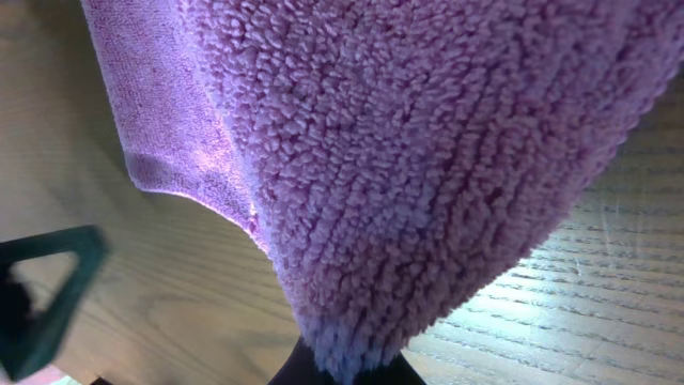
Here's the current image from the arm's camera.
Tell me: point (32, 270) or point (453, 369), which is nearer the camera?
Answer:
point (453, 369)
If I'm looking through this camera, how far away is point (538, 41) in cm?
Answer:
7.5
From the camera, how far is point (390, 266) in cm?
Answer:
7.8
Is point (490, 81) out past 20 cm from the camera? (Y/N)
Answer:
N
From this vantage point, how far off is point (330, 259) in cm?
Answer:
8.2
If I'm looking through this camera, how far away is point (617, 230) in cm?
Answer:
9.1
